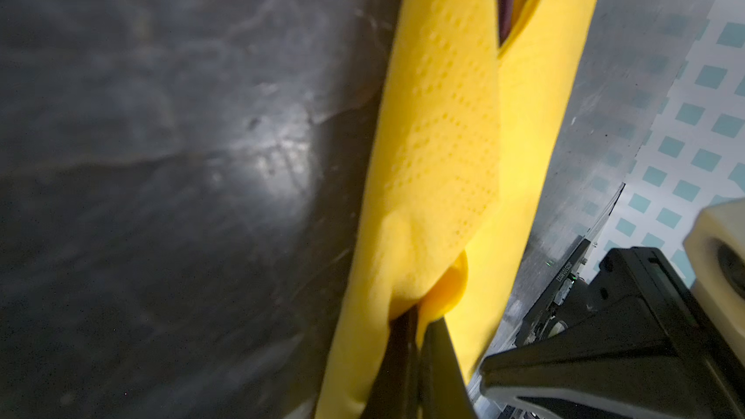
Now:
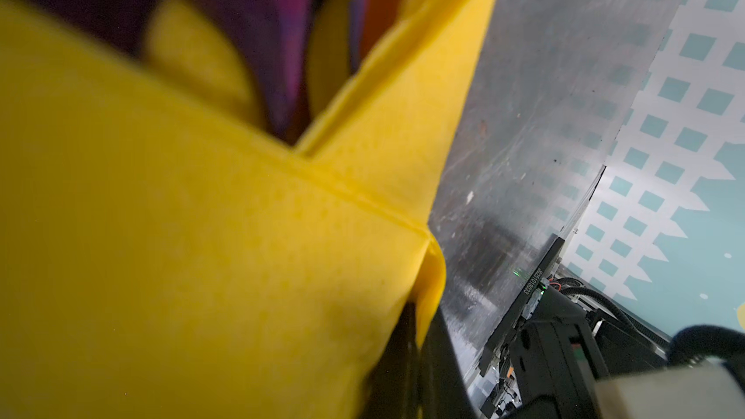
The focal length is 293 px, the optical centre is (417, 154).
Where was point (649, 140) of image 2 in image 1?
[667, 159]
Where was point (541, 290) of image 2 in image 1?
[572, 280]
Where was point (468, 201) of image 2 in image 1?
[569, 126]
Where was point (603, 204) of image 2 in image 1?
[621, 220]
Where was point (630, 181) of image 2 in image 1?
[648, 199]
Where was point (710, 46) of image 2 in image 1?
[722, 76]
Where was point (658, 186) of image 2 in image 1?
[675, 204]
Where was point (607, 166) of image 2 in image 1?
[626, 183]
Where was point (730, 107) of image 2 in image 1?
[742, 131]
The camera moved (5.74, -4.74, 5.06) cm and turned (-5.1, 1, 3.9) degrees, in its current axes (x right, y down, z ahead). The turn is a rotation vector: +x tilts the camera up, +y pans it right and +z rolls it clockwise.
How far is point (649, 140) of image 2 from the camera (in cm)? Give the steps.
In image 1: (667, 159)
Lens distortion: small
With the camera's turn undone = (667, 159) rotated by (5.1, -1, -3.9) degrees = (658, 116)
Parallax in y = 116 - 140 = -24 px
Pixels from centre = 116 - 154 = -38 px
Depth = (focal length * move down - pixels from centre * move ahead) / parallax = (293 * (-4.74) - (-38) * 5.06) / (-24) = (-1388.82 - (-192.28)) / (-24) = -1196.54 / (-24) = 49.9 cm
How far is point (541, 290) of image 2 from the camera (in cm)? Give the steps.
In image 1: (572, 280)
Lens distortion: small, but non-square pixels can throw off triangulation
Depth ~ 35.7 cm
